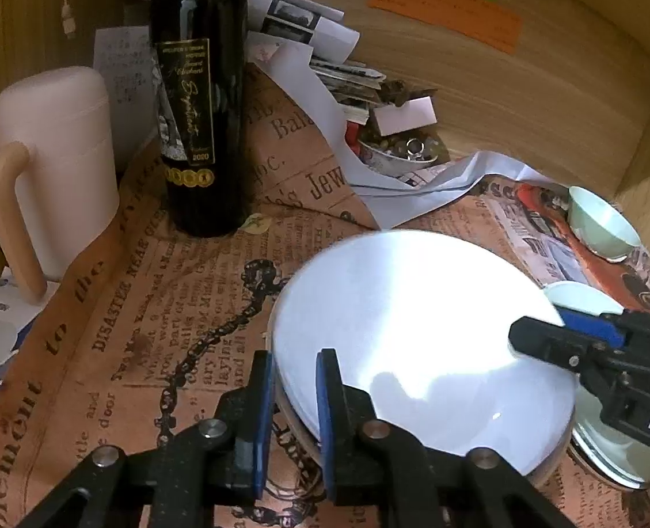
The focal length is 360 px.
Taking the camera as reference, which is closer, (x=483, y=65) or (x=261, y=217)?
(x=261, y=217)

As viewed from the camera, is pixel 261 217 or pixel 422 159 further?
pixel 422 159

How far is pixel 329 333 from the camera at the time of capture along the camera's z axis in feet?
0.535

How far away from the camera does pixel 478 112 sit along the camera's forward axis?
1.422ft

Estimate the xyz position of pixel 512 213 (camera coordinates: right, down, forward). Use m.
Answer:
(0.250, -0.066, 0.419)

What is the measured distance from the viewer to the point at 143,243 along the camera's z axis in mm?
263

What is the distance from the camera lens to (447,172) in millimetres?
395

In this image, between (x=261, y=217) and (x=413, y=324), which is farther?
(x=261, y=217)

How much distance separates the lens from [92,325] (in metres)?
0.194

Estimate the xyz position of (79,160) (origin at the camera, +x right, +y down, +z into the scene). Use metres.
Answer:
(-0.144, -0.062, 0.166)

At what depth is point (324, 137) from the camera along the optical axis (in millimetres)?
299

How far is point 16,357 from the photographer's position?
0.131 metres

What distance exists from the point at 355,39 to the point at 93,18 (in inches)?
9.13

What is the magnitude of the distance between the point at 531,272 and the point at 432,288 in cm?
20.2

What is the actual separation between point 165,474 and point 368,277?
0.143 meters

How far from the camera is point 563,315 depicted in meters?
0.160

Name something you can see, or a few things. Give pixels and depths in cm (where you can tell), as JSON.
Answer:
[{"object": "small green bowl", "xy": [605, 227]}, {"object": "white plate", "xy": [415, 336], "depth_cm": 18.4}, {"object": "dark wine bottle", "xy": [196, 88], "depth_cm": 20.2}, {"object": "pink lidded mug", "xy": [58, 158], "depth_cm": 15.2}]

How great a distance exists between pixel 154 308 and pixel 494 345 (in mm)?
211
